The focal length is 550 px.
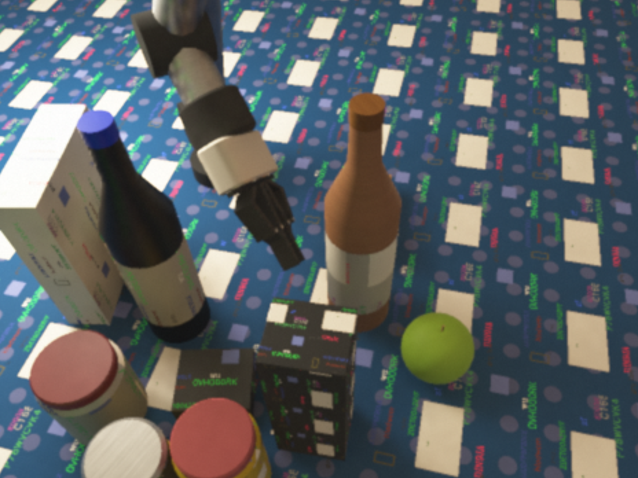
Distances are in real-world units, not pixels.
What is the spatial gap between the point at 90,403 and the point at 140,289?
125 millimetres

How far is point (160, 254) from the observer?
540mm

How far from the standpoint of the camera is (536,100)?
94.5 centimetres

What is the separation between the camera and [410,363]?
23.07 inches

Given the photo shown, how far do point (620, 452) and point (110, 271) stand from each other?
0.614 metres

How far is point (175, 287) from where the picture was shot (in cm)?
58.4

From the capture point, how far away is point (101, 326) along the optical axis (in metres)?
0.679

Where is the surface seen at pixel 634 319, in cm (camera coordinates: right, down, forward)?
(38.2, 9.8, 66.2)

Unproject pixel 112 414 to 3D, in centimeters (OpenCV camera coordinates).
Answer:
(-20.6, 17.5, 53.5)

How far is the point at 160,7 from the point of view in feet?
1.793

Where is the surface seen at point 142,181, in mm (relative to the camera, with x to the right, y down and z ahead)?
(-163, -52, 509)

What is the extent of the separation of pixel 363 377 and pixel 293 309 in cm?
21.1

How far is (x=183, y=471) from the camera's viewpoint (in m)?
0.446

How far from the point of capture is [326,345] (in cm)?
42.9

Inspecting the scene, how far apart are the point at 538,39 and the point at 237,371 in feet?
2.838

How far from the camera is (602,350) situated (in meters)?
0.635

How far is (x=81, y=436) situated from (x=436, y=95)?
756 mm
